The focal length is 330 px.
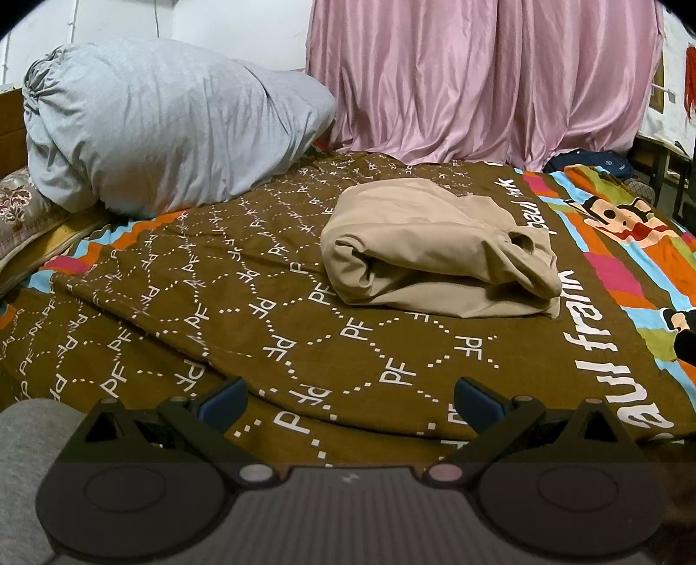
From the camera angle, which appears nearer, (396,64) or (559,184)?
(559,184)

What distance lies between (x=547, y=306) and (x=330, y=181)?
0.645 m

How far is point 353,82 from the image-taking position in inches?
44.45

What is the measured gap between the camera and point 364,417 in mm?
204

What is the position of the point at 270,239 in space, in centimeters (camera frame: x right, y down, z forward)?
(-12.9, -10.0, 49.7)

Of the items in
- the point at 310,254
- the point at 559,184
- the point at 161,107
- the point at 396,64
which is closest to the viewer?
the point at 310,254

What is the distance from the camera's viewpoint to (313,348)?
11.38 inches

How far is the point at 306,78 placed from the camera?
3.263 feet

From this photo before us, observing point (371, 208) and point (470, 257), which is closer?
point (470, 257)

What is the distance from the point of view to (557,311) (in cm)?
32.9

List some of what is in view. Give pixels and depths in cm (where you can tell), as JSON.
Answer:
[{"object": "beige garment", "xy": [440, 247], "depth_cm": 30.0}, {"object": "printed bedsheet", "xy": [304, 347], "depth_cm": 28.9}, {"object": "patterned pillow", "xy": [26, 213]}, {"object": "pink curtain", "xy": [478, 78], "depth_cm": 98.7}]

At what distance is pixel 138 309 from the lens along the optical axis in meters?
0.313

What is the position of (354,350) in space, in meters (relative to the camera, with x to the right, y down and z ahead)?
(0.002, 0.043, 0.285)

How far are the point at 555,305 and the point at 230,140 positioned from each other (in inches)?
30.20

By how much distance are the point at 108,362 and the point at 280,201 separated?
52.7 centimetres

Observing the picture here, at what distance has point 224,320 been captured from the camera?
320 mm

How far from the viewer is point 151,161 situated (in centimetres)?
54.2

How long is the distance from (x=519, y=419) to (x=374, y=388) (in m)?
0.168
